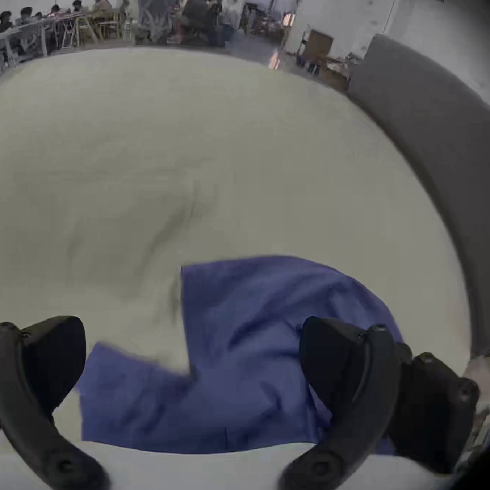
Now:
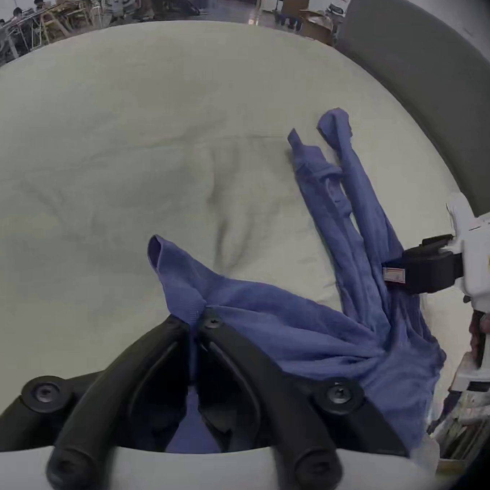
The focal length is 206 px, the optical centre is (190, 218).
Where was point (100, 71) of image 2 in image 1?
[117, 89]
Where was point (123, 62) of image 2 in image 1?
[140, 84]
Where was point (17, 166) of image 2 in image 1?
[21, 162]
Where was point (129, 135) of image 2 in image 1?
[126, 157]
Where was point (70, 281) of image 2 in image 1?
[43, 278]
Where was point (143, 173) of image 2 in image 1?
[130, 195]
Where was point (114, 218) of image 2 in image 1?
[94, 232]
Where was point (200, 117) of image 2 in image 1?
[195, 152]
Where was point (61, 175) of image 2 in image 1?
[57, 181]
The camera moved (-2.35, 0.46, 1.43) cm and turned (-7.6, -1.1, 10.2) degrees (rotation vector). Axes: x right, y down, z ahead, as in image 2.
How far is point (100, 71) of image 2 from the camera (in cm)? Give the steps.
Same point in image 1: (117, 89)
Lens distortion: too large to triangulate
Estimated depth ≈ 37.1 cm
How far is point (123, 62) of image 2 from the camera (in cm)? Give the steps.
Same point in image 1: (140, 84)
Lens distortion: too large to triangulate
Estimated depth ≈ 39.2 cm
